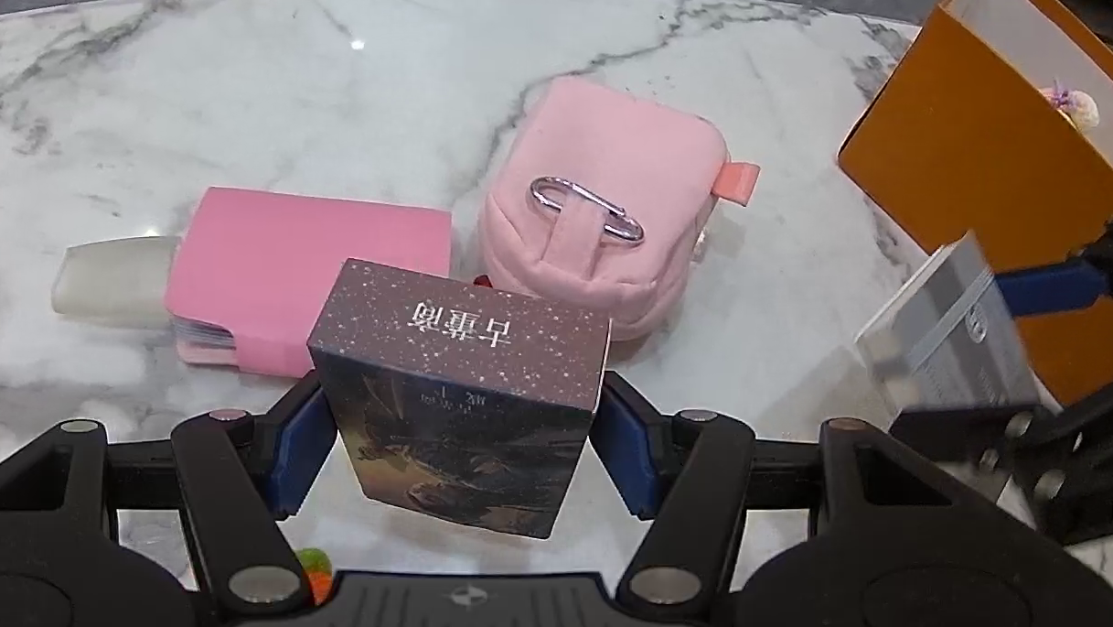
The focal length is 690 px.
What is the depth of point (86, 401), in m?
0.23
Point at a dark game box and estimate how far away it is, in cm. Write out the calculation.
Pixel: (461, 394)
Endpoints: (317, 371), (588, 430)
Apparent span = sqrt((588 - 317)**2 + (430 - 371)**2) = 277 px
Actual span ~ 5.3 cm
Distance = focal length * actual span / apparent span = 690 * 5.3 / 277 = 13.2 cm
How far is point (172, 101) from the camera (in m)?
0.32
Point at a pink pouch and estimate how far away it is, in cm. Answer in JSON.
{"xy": [598, 204], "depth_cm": 24.0}
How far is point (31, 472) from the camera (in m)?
0.07
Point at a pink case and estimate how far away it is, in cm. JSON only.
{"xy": [258, 262], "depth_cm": 24.7}
